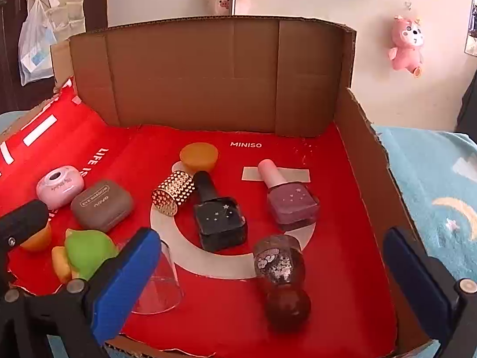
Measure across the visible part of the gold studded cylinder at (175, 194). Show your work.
Physical size ≈ 2.3 cm
Endpoints: (161, 183), (185, 201)
Size in pixels = √((185 − 161)² + (201 − 183)²) = 30 px
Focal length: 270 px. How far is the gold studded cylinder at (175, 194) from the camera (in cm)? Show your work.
Distance = focal length × physical size / size in pixels = 270 × 2.3 / 30 = 20.7 cm
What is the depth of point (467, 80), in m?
1.024
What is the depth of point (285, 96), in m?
0.295
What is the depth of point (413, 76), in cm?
106.8
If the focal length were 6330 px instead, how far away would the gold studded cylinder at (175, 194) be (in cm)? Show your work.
Distance = focal length × physical size / size in pixels = 6330 × 2.3 / 30 = 485.3 cm
